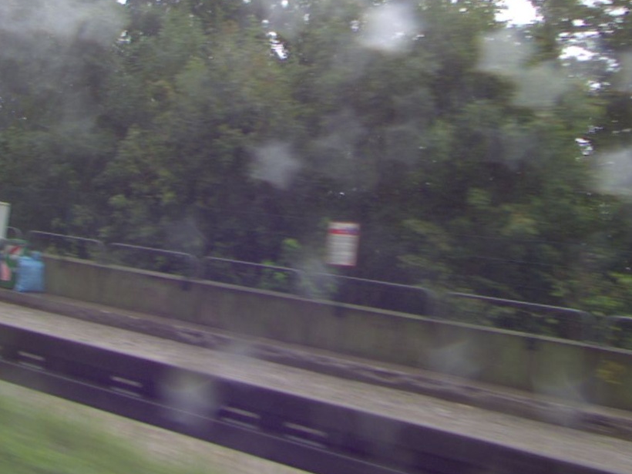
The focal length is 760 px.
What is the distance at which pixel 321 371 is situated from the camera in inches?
422

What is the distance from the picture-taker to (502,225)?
1535 cm

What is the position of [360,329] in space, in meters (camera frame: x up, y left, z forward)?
(-1.32, -0.63, 11.36)

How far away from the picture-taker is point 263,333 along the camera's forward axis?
12005 millimetres

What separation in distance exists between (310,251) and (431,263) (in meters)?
2.53

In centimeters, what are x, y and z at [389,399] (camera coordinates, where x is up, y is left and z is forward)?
(-189, -87, 934)

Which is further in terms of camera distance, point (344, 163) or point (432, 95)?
point (344, 163)

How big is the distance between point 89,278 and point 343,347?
5079 millimetres

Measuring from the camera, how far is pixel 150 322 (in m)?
12.0

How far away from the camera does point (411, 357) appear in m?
11.0

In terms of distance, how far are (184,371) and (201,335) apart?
284 cm

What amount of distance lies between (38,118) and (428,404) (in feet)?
53.4

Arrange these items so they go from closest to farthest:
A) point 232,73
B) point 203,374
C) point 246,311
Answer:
1. point 203,374
2. point 246,311
3. point 232,73

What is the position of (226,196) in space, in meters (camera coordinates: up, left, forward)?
(0.89, 2.06, 17.38)

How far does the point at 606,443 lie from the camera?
28.4ft

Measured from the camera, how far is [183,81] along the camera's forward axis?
61.2 ft

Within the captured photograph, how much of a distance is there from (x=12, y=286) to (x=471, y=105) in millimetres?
9475

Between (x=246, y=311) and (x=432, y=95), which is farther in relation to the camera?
(x=432, y=95)

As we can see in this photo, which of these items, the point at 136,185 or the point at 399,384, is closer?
the point at 399,384

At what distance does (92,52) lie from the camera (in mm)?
20410

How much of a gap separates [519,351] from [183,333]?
16.2ft

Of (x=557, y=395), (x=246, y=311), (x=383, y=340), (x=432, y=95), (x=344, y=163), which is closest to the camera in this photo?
(x=557, y=395)

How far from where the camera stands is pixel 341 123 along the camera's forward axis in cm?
1645
